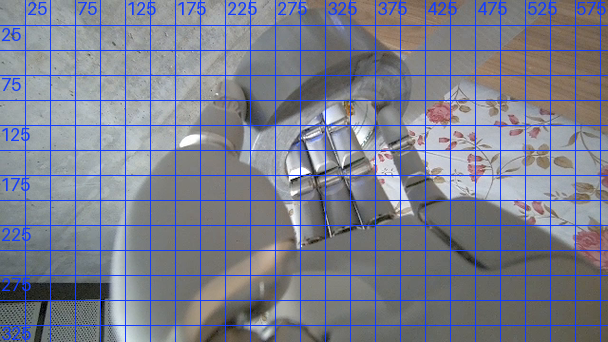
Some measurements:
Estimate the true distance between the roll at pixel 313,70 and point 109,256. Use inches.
roughly 55.9 inches
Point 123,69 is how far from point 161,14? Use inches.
roughly 8.0 inches
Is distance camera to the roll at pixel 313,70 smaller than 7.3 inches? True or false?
true
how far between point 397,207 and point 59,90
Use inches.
roughly 39.1 inches
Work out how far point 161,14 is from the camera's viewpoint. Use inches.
roughly 25.4 inches
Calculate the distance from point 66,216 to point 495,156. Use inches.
roughly 55.2 inches
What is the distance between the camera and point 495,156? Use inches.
roughly 16.2 inches
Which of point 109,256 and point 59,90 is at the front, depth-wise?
point 59,90
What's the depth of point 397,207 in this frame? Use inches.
roughly 18.1 inches
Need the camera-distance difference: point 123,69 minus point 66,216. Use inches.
roughly -6.5 inches
